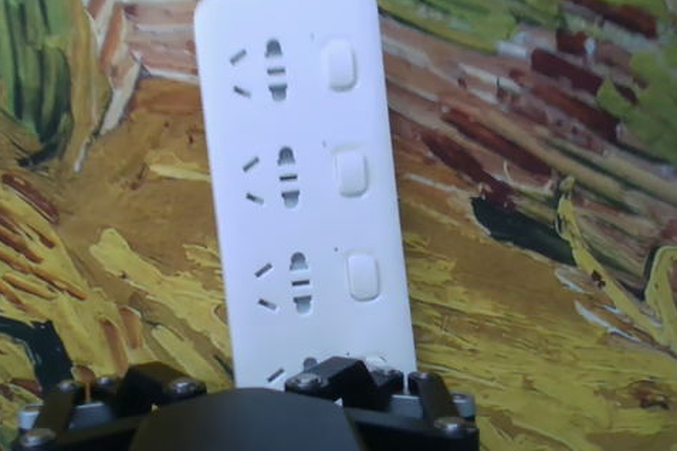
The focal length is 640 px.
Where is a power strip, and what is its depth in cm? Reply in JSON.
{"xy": [288, 40], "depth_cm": 24.6}
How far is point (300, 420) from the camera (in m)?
0.115
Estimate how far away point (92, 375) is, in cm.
27.1
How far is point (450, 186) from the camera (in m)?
0.282
